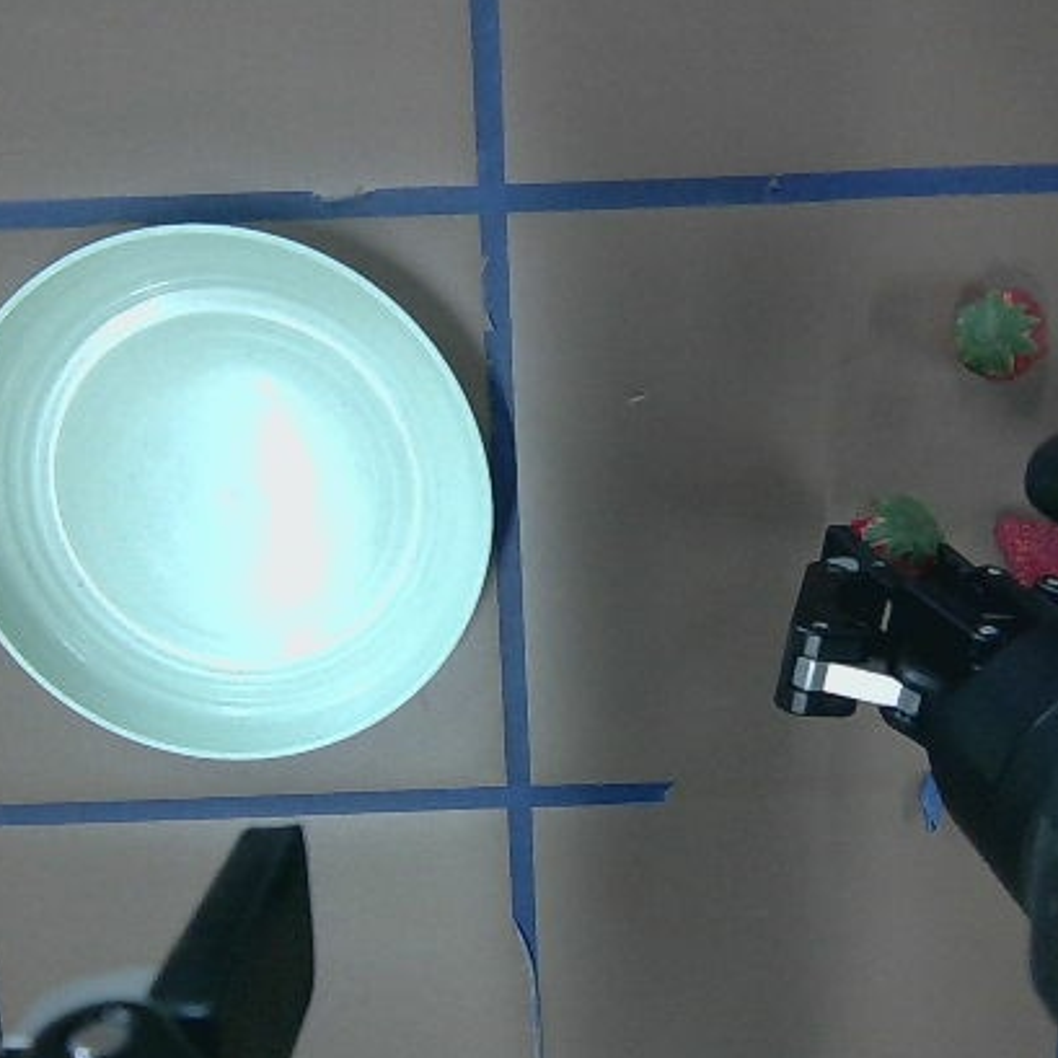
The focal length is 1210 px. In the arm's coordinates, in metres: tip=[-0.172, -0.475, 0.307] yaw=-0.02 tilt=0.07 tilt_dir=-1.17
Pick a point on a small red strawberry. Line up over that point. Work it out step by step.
Small red strawberry: at (1036, 547)
Where the gripper would land: (607, 447)
Error right in the image ≈ 0.159 m
Error up in the image ≈ -0.037 m
Image right, in the arm's axes = (cos(yaw), sin(yaw)) = (cos(-0.02), sin(-0.02)) = (1.000, -0.020)
Image up, in the arm's axes = (-sin(yaw), cos(yaw)) = (0.020, 1.000)
Move = error right * image right + error up * image up = 0.159 * (1.000, -0.020) + (-0.037) * (0.020, 1.000) = (0.158, -0.040) m
Target = tip + move = (-0.172, -0.475) + (0.158, -0.040) = (-0.014, -0.515) m
Length of the move = sqrt(0.158^2 + (-0.040)^2) = 0.163 m
Lined up before the move (within 0.02 m)? 0.163 >= 0.02, so no
